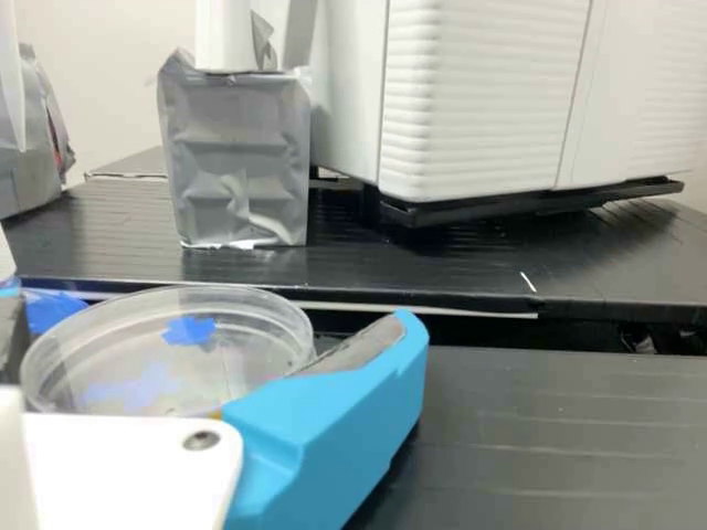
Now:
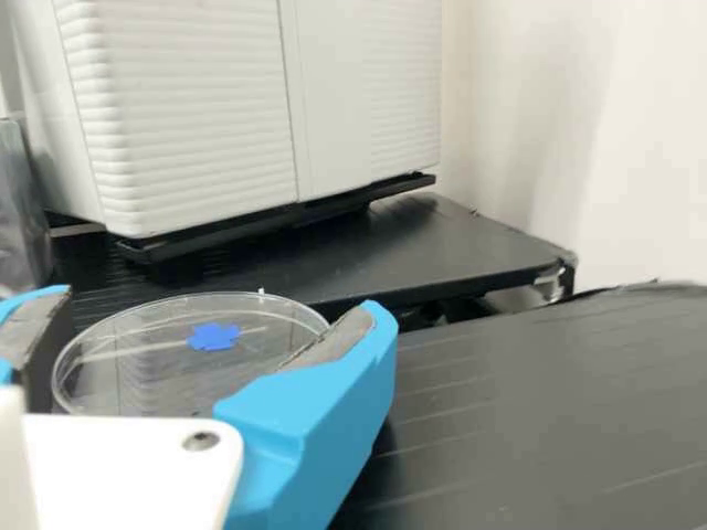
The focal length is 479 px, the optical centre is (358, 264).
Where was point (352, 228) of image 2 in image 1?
[593, 227]
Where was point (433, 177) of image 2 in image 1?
[682, 184]
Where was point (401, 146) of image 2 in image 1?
[663, 146]
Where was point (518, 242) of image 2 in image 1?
out of view
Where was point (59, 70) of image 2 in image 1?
[372, 29]
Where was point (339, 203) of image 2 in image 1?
[585, 199]
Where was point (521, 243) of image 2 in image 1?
out of view
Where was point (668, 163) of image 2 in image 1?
out of view
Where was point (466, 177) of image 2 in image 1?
out of view
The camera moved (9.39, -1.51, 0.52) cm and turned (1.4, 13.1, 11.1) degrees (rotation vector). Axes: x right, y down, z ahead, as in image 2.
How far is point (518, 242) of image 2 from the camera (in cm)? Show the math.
Match in image 1: out of view, so can't triangulate
Estimated depth ≈ 35.8 cm
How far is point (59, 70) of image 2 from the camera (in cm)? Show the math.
Match in image 1: (372, 29)
Lens distortion: small
Corrected for the turn = (372, 29) rotated by (-1.4, -13.1, -11.1) degrees = (217, 49)
Shift in x = 217 - 59 = 158 px
Pixels from centre = 217 - 358 = -141 px
Depth = (focal length * move right - pixels from centre * move ahead) / shift = (479 * 9.39 - (-141) * 0.52) / 158 = (4497.81 - (-73.32)) / 158 = 4571.13 / 158 = 28.9 cm
